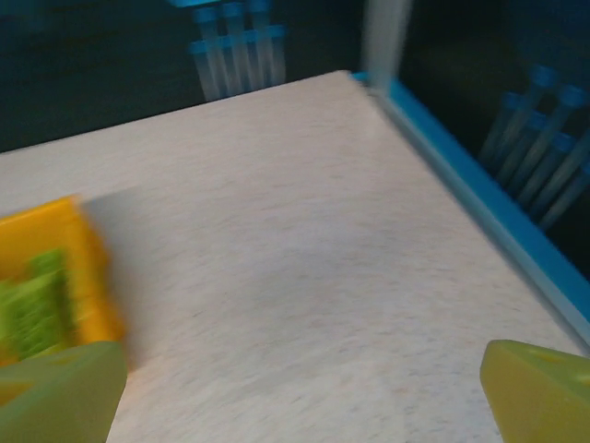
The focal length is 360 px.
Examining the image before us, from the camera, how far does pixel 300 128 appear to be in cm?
51.8

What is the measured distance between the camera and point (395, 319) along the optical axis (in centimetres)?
34.0

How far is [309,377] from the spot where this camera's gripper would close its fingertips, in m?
0.24

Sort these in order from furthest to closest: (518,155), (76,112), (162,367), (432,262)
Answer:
(76,112) > (518,155) > (432,262) > (162,367)

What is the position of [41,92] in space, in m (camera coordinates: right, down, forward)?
(-0.340, -0.177, 0.477)

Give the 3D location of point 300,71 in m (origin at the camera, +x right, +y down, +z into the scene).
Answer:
(0.006, -0.248, 0.582)

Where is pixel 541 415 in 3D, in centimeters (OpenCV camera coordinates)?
(5.0, 3.9, 7.2)

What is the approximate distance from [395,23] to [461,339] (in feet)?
1.48

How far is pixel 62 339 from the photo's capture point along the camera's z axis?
0.32m

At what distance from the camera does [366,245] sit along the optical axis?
391mm

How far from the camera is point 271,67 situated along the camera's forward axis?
0.56m

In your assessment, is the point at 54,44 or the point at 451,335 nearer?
the point at 451,335

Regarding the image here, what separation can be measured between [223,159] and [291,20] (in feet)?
0.75

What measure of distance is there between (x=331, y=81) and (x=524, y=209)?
0.34m

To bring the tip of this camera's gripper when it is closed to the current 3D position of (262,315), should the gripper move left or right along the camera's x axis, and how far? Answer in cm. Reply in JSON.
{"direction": "left", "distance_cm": 3.4}

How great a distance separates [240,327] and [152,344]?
0.271 ft

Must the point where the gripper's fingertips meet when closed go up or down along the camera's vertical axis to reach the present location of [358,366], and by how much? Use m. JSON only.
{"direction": "down", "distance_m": 0.090}

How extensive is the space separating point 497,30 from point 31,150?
621 millimetres

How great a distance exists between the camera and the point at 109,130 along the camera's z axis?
0.54 m

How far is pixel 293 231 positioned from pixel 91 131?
1.192 feet

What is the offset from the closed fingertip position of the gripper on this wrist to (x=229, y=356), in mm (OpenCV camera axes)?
(-62, 84, 233)

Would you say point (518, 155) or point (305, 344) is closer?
point (305, 344)

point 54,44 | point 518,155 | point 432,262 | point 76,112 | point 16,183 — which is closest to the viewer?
point 432,262

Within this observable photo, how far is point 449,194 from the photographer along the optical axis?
1.417 feet

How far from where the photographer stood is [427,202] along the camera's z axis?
0.42m

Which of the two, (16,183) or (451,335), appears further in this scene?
(16,183)

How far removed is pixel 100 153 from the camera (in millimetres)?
505
